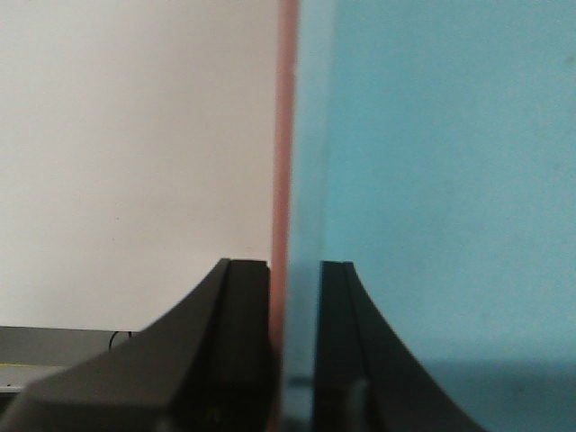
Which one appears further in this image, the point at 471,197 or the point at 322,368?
the point at 471,197

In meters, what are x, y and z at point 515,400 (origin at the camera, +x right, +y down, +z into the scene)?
(0.105, 0.090, 0.197)

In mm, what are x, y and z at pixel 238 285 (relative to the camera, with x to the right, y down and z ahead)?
(-9, 21, 102)

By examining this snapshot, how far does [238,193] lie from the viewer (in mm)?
259

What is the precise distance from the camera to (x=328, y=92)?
20.8 centimetres

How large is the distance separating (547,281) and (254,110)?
165mm

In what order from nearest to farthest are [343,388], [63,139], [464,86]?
[343,388] < [464,86] < [63,139]

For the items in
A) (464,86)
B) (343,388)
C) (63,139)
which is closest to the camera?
(343,388)

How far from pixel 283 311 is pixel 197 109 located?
18.1 centimetres

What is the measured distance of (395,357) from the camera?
0.077m

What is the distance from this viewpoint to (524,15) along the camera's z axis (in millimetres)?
184

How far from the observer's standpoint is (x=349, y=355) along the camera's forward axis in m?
0.077

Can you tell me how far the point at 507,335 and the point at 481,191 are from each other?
6.4 centimetres

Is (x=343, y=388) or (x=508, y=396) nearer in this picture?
(x=343, y=388)

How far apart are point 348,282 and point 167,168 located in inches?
6.88

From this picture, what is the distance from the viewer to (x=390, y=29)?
0.197 m

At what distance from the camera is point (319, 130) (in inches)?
8.21

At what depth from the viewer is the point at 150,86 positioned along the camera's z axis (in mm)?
243

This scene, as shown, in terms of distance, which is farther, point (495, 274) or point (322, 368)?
point (495, 274)

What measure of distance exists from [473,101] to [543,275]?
0.272 feet

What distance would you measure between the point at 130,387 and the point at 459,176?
17.7 centimetres

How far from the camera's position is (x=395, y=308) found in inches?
8.49

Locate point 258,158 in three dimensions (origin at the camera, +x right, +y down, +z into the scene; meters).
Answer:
(-0.011, -0.021, 0.253)
